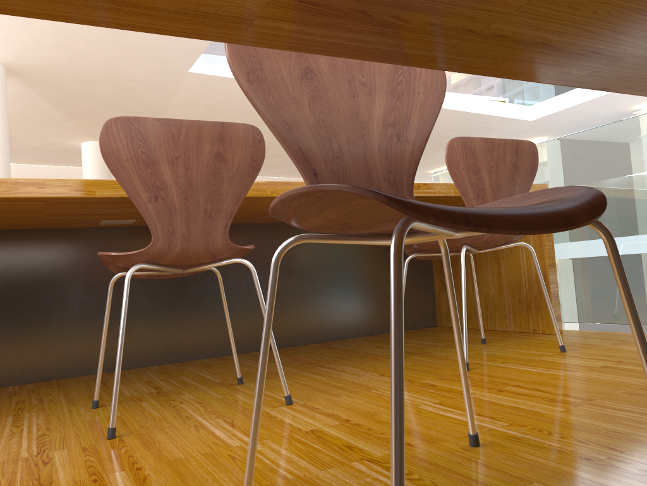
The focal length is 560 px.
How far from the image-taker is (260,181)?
5.58 feet

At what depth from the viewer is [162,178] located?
1280mm

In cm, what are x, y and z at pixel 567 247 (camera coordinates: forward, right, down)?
(231, 100, 2)

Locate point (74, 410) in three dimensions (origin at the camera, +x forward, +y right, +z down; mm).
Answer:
(1490, -663, 444)

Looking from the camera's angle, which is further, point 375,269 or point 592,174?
point 375,269

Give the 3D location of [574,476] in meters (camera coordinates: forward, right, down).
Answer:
(0.79, 0.35, 0.33)

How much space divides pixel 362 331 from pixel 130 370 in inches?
41.8

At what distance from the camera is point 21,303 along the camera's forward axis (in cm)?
202

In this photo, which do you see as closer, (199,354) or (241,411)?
(241,411)

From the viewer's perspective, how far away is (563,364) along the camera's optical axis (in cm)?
160

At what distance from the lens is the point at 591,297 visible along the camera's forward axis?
223cm

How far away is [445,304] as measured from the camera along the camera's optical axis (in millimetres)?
2805

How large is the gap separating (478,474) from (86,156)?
8696mm

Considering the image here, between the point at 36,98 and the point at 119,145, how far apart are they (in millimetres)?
6328

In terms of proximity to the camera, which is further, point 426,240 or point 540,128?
point 540,128

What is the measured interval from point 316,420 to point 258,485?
1.18 ft

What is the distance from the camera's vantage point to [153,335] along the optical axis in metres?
2.22

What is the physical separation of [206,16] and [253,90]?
0.26 metres

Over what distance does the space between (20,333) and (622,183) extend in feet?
7.48

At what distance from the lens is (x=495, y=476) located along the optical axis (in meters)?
0.81

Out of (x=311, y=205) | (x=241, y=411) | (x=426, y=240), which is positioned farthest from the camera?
(x=241, y=411)

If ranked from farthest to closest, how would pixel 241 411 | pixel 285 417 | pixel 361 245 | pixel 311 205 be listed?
1. pixel 361 245
2. pixel 241 411
3. pixel 285 417
4. pixel 311 205

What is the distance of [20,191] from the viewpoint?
1.40 m
